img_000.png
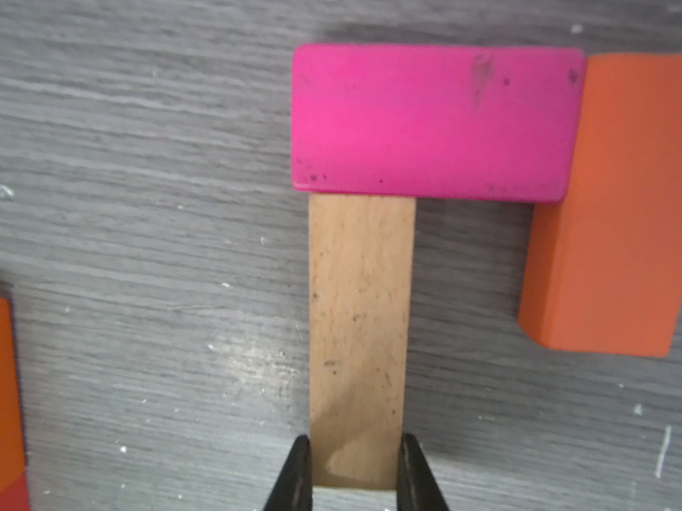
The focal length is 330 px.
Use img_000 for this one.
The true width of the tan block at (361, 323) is 0.024 metres.
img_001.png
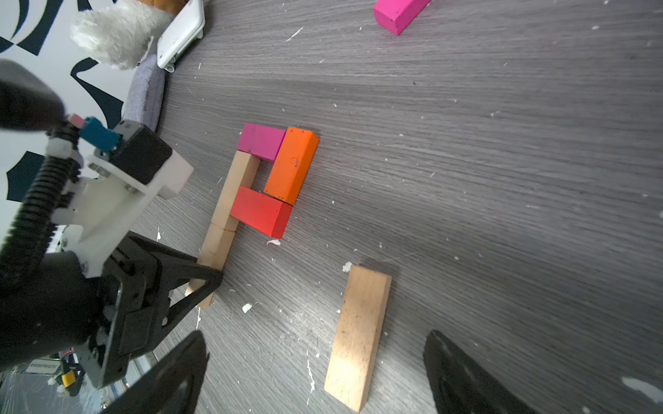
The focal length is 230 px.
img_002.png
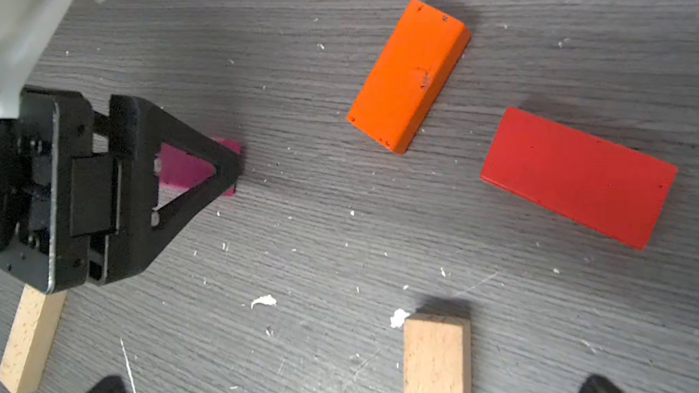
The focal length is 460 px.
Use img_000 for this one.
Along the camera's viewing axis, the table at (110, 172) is 0.090 metres out.
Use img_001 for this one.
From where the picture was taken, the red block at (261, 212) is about 0.205 metres away.
